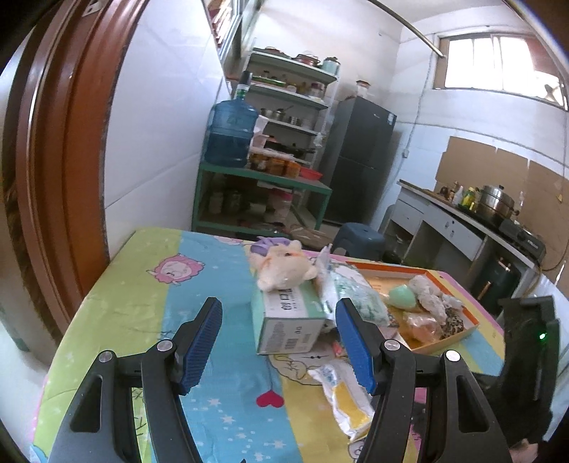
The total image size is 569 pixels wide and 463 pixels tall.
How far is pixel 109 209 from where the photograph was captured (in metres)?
0.275

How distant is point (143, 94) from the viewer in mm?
265

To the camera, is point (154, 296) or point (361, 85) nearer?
point (154, 296)

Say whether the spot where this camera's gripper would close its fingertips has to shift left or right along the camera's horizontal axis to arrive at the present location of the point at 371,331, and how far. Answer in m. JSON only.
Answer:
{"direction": "right", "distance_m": 0.040}

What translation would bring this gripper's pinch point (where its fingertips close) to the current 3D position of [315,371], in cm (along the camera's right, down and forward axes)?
(3.5, 9.0, 5.7)

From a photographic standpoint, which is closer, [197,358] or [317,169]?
[197,358]

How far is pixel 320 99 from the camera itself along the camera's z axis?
2005 mm

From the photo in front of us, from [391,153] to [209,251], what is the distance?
2.646 meters

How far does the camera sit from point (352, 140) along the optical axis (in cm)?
203.5

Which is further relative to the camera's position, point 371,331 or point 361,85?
point 361,85

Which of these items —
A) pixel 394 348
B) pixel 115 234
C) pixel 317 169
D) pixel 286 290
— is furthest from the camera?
pixel 317 169

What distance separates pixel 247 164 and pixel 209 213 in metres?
0.651

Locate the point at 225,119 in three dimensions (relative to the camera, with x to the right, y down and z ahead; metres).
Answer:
(-0.311, -0.697, 1.068)

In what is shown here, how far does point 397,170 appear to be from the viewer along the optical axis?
217.8 centimetres

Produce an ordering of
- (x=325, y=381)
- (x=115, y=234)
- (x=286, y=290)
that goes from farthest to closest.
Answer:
1. (x=115, y=234)
2. (x=286, y=290)
3. (x=325, y=381)

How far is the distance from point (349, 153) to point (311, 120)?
662 millimetres

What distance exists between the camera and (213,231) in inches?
63.10

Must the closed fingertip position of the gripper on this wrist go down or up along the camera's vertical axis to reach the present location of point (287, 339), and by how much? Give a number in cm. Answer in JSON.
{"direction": "down", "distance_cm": 6.6}

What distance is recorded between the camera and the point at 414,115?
1.848m

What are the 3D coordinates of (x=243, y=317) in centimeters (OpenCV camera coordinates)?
(-4.7, 9.4, 26.9)

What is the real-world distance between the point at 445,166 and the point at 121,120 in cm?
222.7

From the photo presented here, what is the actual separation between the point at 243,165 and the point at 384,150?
175.4cm

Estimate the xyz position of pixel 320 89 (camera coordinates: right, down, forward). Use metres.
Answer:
(0.480, -1.837, 2.118)

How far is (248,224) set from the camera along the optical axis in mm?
1639

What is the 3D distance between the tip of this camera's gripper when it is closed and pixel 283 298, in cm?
9.3

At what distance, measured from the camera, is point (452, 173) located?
4.672ft

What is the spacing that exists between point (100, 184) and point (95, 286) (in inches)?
5.79
